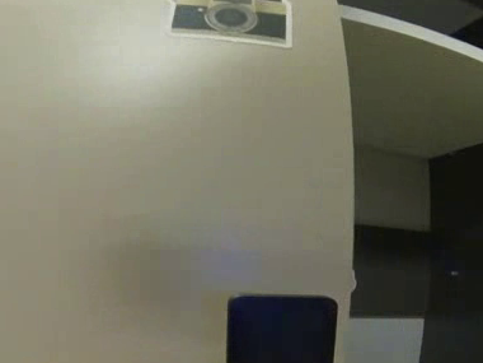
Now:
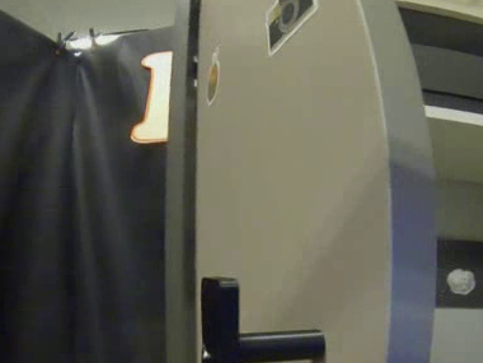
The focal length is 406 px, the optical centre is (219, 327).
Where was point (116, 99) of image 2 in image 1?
out of view
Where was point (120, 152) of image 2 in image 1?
out of view
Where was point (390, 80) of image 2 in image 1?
moved
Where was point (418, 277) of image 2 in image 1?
moved
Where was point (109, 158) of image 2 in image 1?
out of view
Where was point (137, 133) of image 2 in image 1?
out of view
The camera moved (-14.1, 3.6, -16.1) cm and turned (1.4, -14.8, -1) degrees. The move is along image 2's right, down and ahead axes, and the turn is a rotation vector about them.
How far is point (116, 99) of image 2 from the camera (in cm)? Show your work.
Match in image 1: out of view, so can't triangulate
Estimated depth ~ 88.3 cm
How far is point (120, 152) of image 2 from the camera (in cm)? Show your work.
Match in image 1: out of view, so can't triangulate
Estimated depth ~ 90.4 cm
